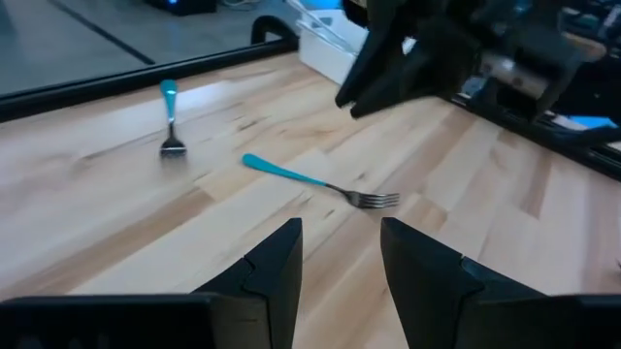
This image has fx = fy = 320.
A cursor meant for the fork seen at (361, 200) was placed on the teal handle seen at (253, 161) by mistake. Which direction, as seen in this photo, corrects it: right or left? right
After a horizontal flip of the picture, which one should I tell a viewer is the leftmost, the teal handle seen at (253, 161) or the fork seen at (361, 200)? the fork
